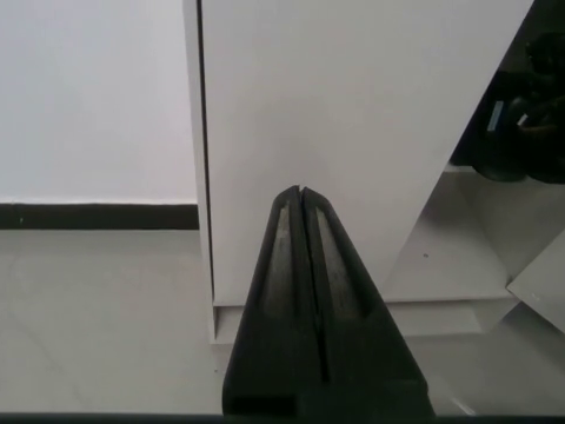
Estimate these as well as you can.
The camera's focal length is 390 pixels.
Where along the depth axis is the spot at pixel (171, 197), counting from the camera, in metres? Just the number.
0.738
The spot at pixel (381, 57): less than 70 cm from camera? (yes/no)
yes
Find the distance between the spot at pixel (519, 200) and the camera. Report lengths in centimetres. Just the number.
66.4
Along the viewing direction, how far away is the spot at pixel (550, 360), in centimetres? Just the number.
74.5
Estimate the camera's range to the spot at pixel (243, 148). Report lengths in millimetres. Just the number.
368
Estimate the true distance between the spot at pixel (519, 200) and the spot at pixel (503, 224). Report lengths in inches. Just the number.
2.2
